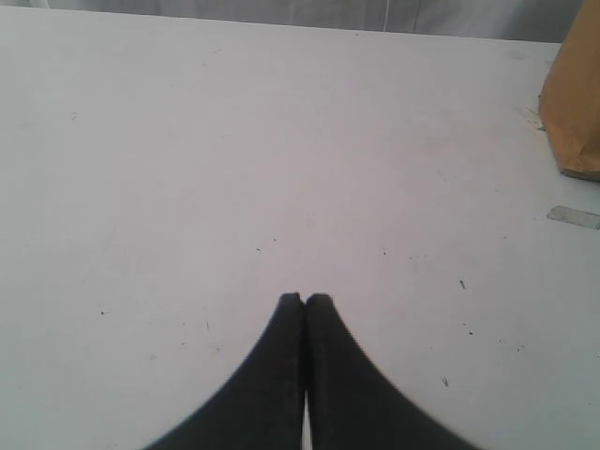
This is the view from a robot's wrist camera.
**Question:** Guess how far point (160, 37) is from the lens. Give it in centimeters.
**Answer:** Around 63.8 cm.

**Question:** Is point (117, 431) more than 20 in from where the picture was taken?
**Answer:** No.

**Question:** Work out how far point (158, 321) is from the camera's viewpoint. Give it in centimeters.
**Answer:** Around 27.8 cm.

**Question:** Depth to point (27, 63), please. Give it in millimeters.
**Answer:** Around 551 mm.

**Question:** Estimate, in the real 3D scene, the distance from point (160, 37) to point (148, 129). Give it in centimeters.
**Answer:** Around 25.0 cm.

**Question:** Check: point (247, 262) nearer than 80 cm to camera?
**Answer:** Yes.

